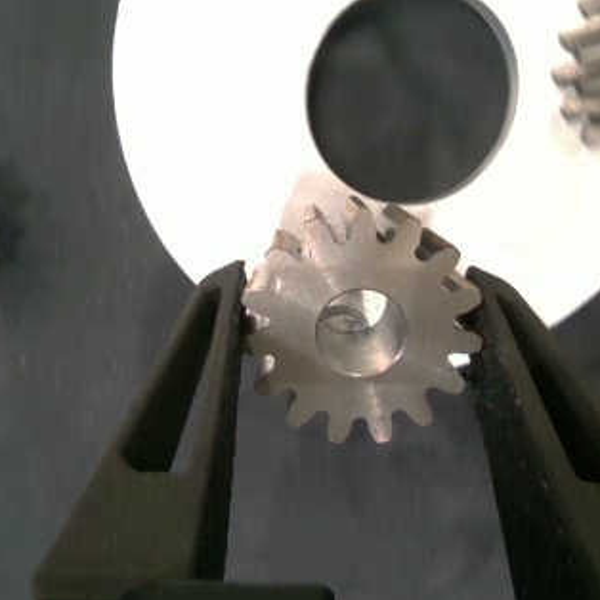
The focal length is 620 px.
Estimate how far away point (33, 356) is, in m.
0.16
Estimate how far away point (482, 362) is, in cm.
10.7
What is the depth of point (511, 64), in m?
0.14
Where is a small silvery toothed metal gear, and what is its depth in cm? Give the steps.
Location: (358, 299)
Edges: (325, 411), (405, 212)
Apparent size = sqrt((405 - 325)**2 + (411 - 212)**2) = 214 px
Real size ~ 3.8 cm
Distance = focal length * real size / apparent size = 620 * 3.8 / 214 = 11.0 cm
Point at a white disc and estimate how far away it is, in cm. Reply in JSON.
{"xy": [549, 218], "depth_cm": 15.0}
